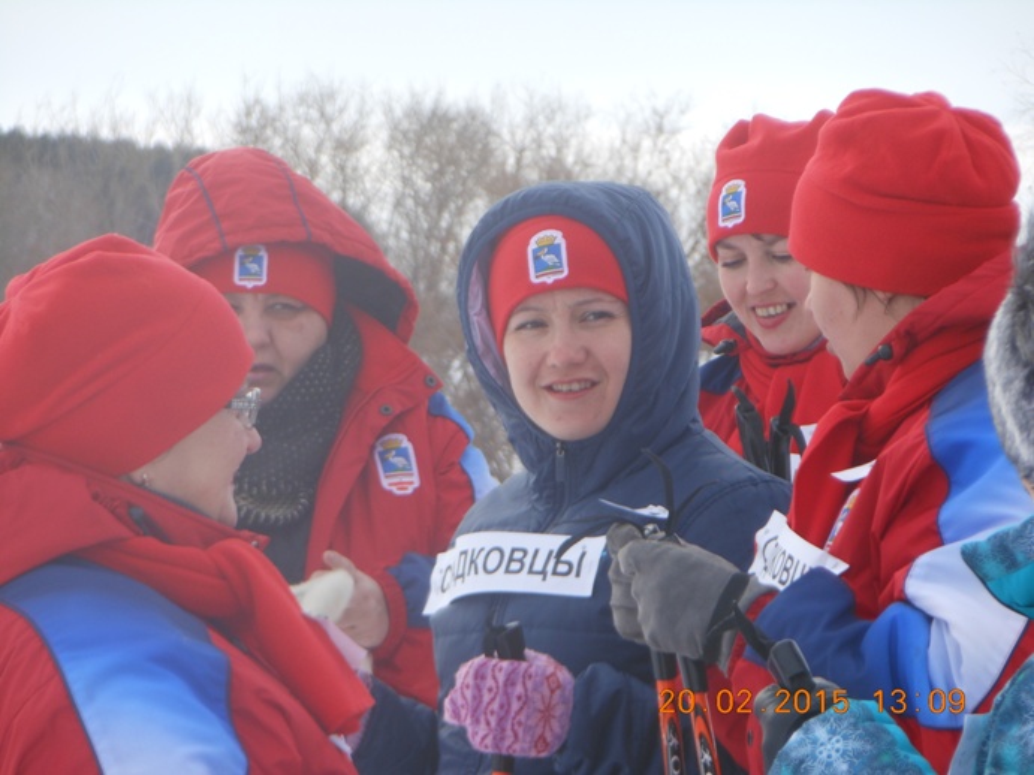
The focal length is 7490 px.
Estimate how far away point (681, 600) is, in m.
6.452
